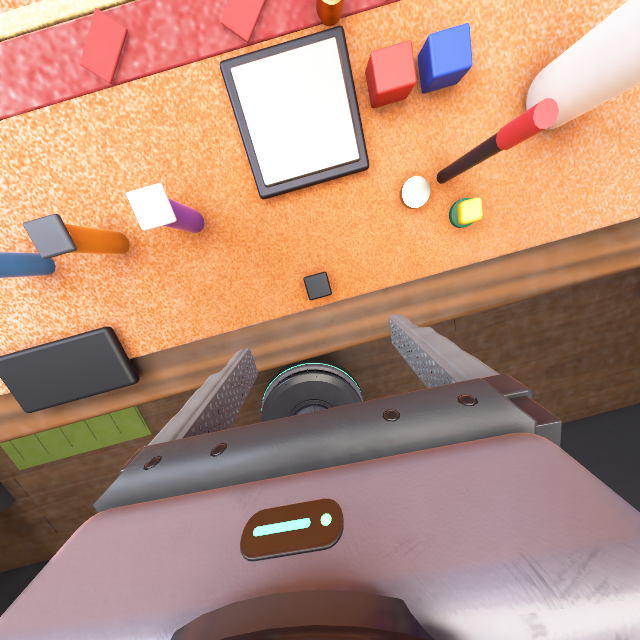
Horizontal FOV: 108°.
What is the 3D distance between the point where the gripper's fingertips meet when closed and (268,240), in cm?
18.5

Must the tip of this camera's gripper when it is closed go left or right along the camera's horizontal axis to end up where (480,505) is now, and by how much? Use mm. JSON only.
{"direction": "right", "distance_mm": 26}

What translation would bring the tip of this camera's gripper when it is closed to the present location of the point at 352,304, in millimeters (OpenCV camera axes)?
(47, -44, 156)

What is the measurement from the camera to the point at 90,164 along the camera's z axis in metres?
0.271

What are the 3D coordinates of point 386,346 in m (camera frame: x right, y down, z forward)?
(0.328, 0.131, 1.140)

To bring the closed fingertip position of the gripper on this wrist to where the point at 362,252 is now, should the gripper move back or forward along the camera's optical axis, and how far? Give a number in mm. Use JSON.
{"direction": "forward", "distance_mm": 128}

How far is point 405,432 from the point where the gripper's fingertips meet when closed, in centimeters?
12.9

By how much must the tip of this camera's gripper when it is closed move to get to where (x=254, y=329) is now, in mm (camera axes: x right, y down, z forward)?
(-97, -7, 157)

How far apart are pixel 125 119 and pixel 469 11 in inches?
15.78

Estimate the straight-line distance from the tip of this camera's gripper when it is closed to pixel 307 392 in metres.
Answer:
0.740

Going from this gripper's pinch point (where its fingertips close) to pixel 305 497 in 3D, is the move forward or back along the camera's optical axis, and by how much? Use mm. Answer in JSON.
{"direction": "back", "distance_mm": 138}

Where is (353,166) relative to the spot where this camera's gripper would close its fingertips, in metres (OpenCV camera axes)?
(0.039, -0.205, 0.093)

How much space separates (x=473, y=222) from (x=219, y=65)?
13.83 inches

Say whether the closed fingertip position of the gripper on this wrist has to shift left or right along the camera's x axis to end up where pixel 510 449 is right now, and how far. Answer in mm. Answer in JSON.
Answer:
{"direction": "right", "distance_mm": 37}

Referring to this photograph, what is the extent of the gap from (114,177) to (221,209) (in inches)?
4.96

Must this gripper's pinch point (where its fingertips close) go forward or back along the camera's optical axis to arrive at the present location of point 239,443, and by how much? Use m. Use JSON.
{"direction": "back", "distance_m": 0.117}

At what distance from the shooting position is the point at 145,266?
303mm

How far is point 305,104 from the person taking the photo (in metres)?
0.256

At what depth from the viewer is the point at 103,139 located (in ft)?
0.872

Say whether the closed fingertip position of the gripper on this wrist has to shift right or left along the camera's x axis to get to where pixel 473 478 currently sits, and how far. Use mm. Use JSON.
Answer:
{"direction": "right", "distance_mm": 28}
